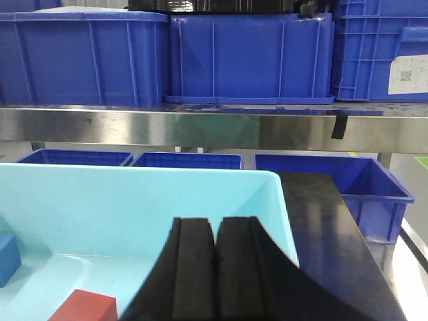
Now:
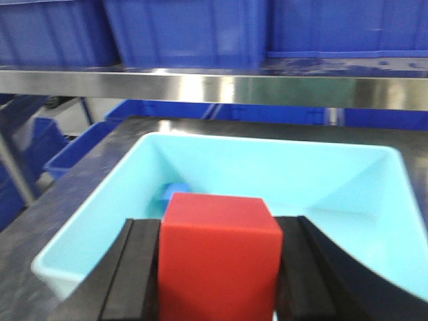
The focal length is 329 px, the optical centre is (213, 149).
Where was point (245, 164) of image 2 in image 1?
[101, 204]
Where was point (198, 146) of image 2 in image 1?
[36, 180]
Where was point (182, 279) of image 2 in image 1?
out of view
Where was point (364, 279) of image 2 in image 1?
on the gripper
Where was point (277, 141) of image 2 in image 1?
[139, 169]
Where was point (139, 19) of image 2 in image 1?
[12, 51]
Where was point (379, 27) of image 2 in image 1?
[274, 75]
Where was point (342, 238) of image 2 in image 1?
hidden
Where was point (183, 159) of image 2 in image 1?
[17, 201]
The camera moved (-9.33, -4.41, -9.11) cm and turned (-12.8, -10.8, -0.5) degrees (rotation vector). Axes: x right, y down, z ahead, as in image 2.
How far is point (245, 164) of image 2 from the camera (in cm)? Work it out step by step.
Match in image 1: (101, 204)
Lens distortion: small
Without the rotation = (101, 204) rotated by (12.8, 10.8, 0.5) degrees = (168, 128)
Parallax in x = 168 - 245 = -77 px
Pixels from centre = 168 - 213 = -45 px
Depth = (focal length * move right - pixels from centre * move ahead) / parallax = (329 * (-9.33) - (-45) * (-9.11)) / (-77) = (-3069.57 - 409.95) / (-77) = -3479.52 / (-77) = 45.2 cm
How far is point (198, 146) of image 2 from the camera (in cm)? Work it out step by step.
Match in image 1: (36, 180)
Lens distortion: small
Without the rotation = (36, 180) rotated by (12.8, 10.8, 0.5) degrees = (109, 105)
Parallax in x = 109 - 198 = -89 px
Pixels from centre = 109 - 213 = -104 px
Depth = (focal length * move right - pixels from centre * move ahead) / parallax = (329 * (-9.33) - (-104) * (-9.11)) / (-89) = (-3069.57 - 947.44) / (-89) = -4017.01 / (-89) = 45.1 cm
